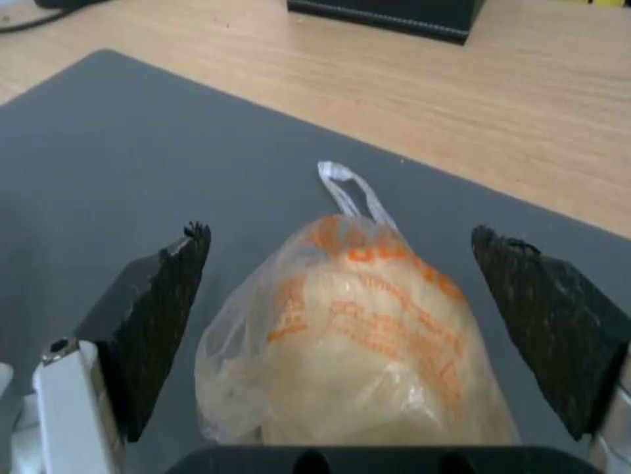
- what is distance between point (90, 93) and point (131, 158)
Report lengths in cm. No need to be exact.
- 11 cm
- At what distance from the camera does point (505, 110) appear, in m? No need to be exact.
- 0.22 m
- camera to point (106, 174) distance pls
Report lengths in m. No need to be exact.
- 0.21 m
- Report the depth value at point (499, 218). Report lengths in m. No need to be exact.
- 0.17 m
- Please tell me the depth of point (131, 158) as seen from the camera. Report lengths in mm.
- 217 mm
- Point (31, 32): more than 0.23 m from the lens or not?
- Yes
